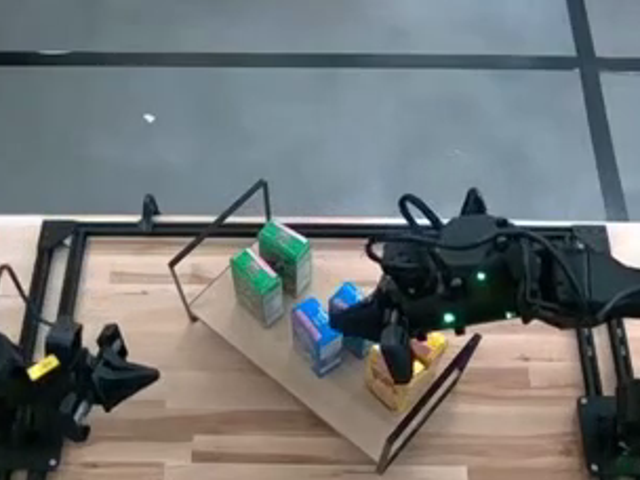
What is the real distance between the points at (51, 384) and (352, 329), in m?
0.39
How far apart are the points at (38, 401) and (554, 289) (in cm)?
62.7
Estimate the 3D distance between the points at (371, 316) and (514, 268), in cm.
15.8
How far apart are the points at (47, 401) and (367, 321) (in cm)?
42.6
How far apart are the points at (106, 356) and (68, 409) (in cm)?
10.2
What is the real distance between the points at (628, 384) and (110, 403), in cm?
68.9
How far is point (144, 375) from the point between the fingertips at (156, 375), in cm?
1.6
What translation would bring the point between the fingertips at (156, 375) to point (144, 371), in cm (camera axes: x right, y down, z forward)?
-1.6, -0.5, -0.2
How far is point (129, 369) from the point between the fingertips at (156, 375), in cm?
3.6
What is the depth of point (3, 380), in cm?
80.0
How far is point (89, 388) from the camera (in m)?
0.82
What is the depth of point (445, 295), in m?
0.67
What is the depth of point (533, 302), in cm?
61.9
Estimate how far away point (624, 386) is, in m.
0.92
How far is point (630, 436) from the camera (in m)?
0.91
